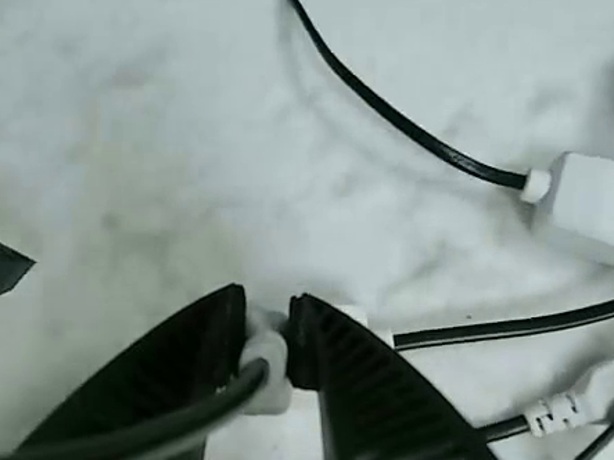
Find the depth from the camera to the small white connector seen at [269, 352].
125 millimetres
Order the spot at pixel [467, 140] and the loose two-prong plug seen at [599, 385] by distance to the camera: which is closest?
the loose two-prong plug seen at [599, 385]
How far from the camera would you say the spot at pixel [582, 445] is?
199 millimetres
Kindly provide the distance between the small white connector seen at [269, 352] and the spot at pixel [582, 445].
125 millimetres
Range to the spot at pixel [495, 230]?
225 millimetres
